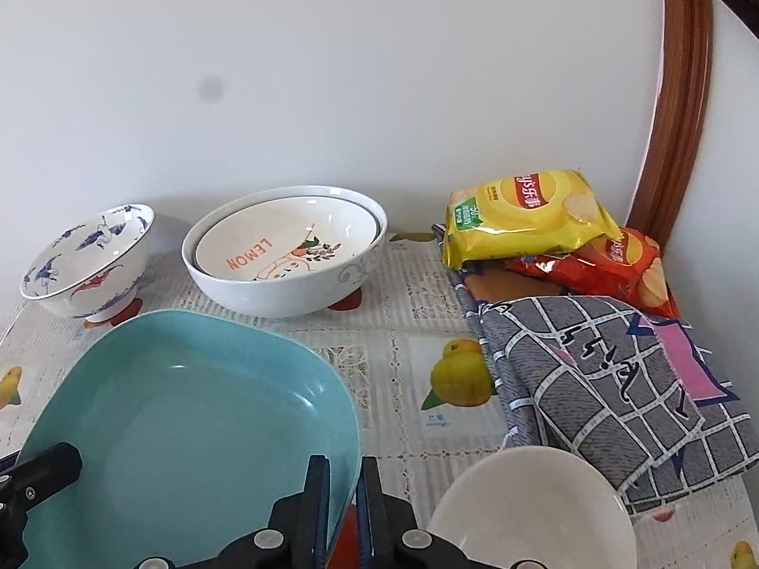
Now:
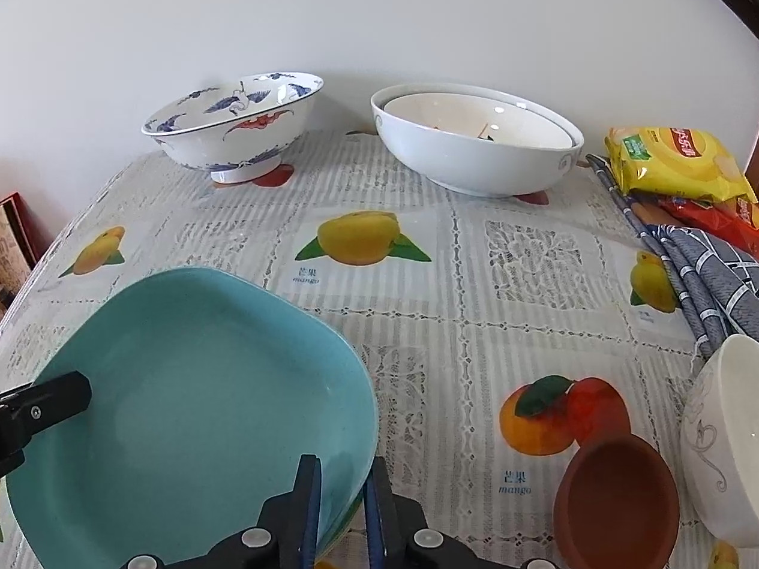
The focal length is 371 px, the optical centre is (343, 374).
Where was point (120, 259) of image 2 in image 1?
[19, 401]
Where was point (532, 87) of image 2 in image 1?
[365, 169]
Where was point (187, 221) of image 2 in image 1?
[61, 366]
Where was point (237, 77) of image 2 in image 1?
[99, 212]
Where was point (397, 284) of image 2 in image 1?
hidden
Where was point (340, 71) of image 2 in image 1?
[183, 192]
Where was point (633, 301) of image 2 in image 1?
[427, 405]
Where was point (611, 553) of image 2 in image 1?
out of view
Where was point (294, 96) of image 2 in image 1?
[142, 229]
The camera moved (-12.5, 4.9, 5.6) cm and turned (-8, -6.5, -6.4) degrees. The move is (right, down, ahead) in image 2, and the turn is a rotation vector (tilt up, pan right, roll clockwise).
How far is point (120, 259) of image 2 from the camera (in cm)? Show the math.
Match in image 1: (19, 401)
Lens distortion: too large to triangulate
Depth by eye ≈ 26.7 cm
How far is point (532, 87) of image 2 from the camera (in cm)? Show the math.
Match in image 1: (365, 169)
Lens distortion: too large to triangulate
Depth by eye ≈ 29.3 cm
